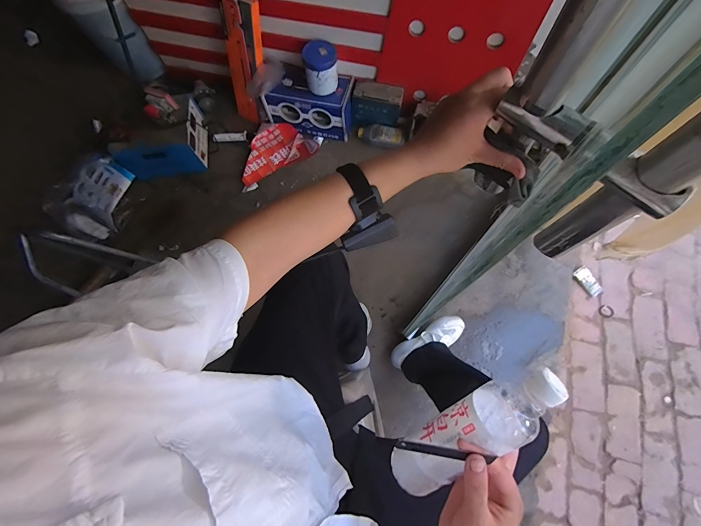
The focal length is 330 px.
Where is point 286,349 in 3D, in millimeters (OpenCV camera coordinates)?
(-121, 165, 633)

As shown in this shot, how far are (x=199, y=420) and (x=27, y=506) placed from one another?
0.406ft

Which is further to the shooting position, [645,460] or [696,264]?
[696,264]

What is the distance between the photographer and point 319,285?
26.46 inches

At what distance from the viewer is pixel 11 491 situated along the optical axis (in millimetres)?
147

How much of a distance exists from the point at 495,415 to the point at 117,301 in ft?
1.230

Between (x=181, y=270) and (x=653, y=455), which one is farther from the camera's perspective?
(x=653, y=455)

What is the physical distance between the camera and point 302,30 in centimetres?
113.1

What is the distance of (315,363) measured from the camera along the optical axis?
0.638 m

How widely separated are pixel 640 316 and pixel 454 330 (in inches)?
33.66

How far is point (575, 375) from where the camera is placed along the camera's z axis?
1.250m

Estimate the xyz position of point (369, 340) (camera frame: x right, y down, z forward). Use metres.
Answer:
(0.065, 0.266, 1.135)

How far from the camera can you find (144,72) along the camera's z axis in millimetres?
1461

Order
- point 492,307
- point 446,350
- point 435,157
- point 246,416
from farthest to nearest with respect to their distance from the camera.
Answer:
point 492,307 → point 446,350 → point 435,157 → point 246,416

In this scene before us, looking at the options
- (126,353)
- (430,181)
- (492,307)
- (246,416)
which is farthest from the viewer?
(430,181)

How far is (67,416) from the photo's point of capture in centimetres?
17.4

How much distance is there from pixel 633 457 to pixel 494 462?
1.286 meters

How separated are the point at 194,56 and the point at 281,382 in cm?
155.1

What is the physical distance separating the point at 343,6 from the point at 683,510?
199.8cm

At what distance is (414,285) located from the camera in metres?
1.186

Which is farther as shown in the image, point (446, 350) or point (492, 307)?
point (492, 307)

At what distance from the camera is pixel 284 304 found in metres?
0.645

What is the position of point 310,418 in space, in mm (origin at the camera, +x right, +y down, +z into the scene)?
(-56, 217, 466)
